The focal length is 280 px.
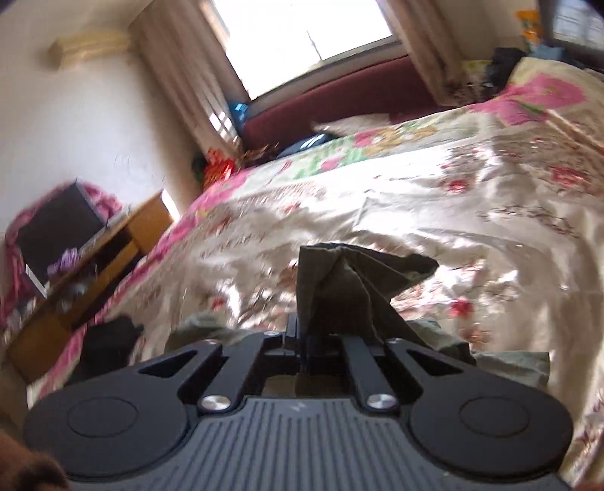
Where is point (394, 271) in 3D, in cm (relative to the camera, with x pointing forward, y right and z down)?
(14.6, 5.2, 0.9)

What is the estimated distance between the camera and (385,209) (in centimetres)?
53.6

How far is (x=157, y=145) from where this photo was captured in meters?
2.147

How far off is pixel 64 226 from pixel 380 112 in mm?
2289

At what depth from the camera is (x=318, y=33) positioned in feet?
5.884

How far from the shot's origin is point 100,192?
1580 millimetres

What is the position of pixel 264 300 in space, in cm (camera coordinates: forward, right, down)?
(46.4, -5.7, 7.7)

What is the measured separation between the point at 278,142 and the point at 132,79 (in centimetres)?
154.6

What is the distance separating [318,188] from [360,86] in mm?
1495

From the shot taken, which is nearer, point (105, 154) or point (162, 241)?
point (162, 241)

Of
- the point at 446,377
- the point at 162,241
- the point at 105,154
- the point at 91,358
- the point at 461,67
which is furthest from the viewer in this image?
the point at 105,154

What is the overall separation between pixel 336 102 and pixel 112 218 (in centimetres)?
179.4

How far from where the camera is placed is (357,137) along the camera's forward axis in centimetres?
105.5

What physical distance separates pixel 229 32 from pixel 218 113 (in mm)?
826

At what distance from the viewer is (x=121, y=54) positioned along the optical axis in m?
1.714

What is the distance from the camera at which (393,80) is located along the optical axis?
1658 mm

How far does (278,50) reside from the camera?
195.4cm

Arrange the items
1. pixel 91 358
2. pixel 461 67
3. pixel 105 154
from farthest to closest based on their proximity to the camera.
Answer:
pixel 105 154, pixel 461 67, pixel 91 358

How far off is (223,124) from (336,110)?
96.7 centimetres

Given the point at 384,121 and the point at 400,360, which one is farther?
the point at 384,121

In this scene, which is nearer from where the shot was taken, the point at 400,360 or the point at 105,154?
the point at 400,360

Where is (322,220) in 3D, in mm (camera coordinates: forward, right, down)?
(606, 51, -74)

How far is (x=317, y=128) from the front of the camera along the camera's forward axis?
1.921 metres
